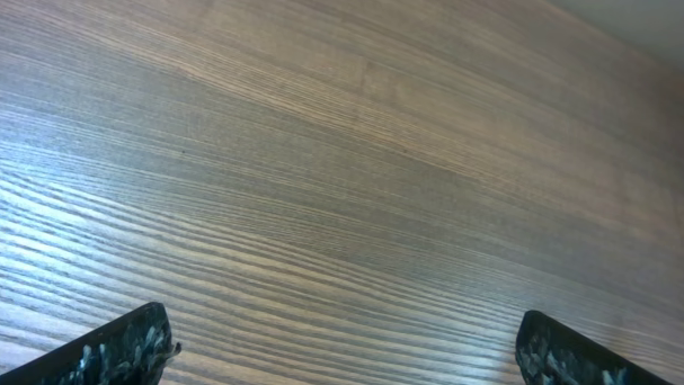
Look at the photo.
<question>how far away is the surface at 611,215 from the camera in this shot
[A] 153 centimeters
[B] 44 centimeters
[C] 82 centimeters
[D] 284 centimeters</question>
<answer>B</answer>
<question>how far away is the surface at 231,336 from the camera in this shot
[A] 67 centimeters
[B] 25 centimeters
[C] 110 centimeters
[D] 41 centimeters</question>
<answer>B</answer>
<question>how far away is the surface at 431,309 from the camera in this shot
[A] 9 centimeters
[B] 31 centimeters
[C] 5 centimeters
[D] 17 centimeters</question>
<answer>B</answer>
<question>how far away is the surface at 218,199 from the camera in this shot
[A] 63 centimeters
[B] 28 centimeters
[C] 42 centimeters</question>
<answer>B</answer>
